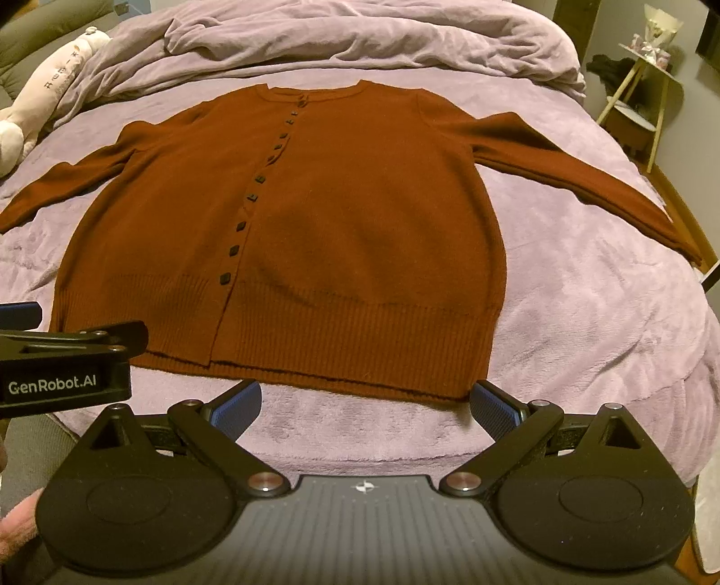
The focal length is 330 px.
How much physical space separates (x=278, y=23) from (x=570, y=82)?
739 millimetres

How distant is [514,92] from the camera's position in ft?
1.815

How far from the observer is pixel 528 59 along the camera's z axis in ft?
1.906

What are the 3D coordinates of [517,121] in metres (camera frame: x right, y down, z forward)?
(0.216, -0.257, 0.389)

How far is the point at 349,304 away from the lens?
0.256m

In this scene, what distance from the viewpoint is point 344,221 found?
0.956ft

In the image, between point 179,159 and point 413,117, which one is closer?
point 179,159

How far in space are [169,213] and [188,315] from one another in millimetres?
130

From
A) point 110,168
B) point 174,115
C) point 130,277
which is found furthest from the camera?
point 174,115

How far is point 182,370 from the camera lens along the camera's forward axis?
0.232m

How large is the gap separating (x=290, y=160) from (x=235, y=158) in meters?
0.071

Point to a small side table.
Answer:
(644, 99)

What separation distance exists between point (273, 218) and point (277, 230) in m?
0.017

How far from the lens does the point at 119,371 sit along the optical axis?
0.092 m

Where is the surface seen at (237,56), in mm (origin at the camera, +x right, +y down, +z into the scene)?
(-287, -555, 567)

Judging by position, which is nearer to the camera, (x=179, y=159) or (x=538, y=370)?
(x=538, y=370)

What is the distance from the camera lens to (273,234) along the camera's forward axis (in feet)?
0.916

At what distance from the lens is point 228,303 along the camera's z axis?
9.88 inches
